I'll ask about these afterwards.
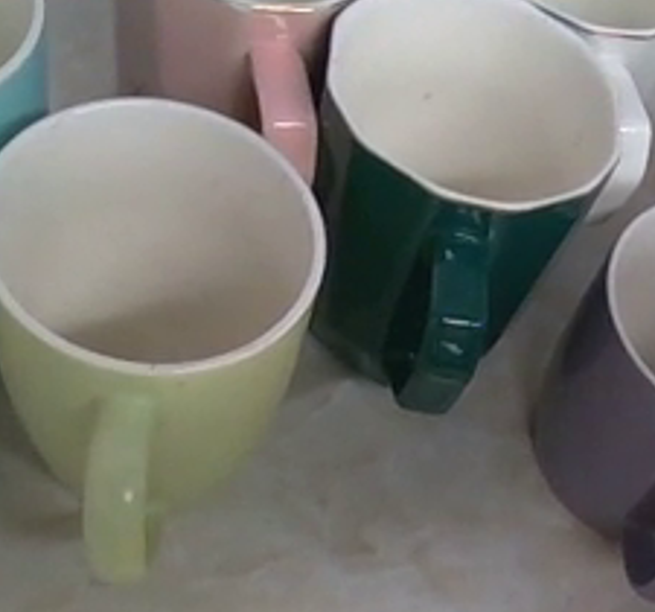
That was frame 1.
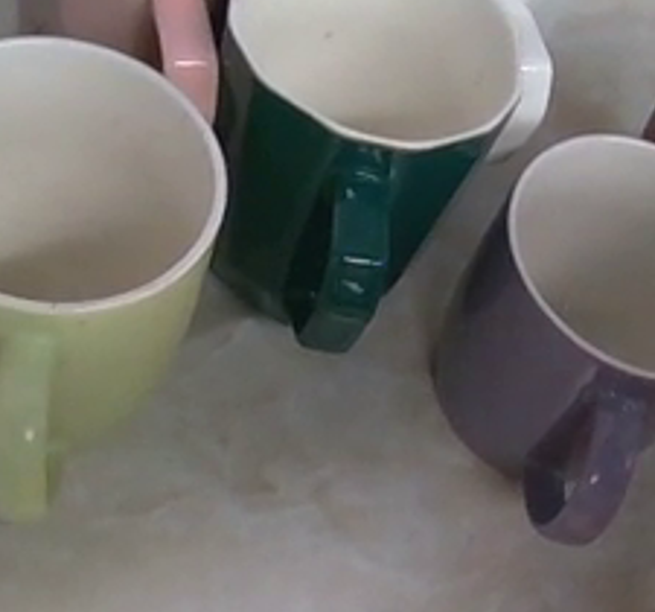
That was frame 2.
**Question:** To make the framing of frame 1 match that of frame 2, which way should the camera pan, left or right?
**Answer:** right

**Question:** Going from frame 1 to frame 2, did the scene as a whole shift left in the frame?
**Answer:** yes

